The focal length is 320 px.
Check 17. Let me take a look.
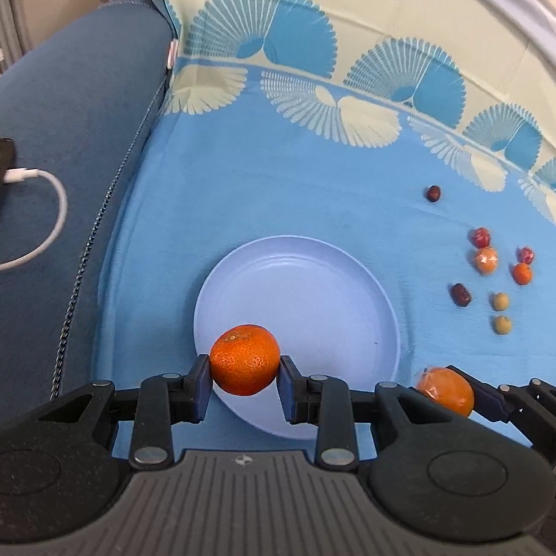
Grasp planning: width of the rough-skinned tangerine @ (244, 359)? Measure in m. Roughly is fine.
0.03 m

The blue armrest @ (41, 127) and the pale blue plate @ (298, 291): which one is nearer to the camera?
the blue armrest

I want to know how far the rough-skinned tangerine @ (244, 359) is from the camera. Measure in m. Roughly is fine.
0.13 m

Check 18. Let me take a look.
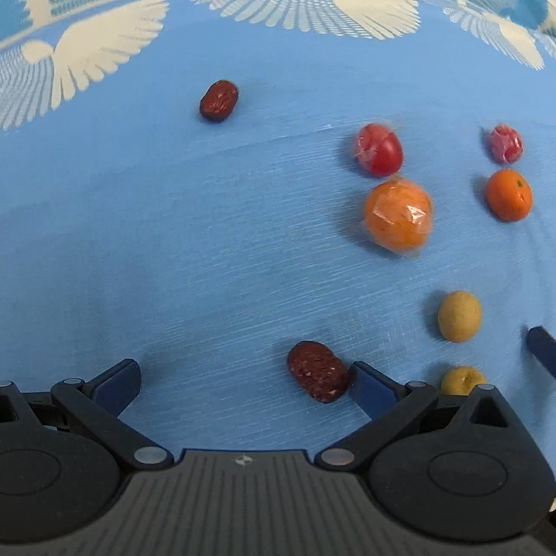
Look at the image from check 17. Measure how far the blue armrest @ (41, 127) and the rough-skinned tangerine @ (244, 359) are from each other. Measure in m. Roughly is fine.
0.24 m

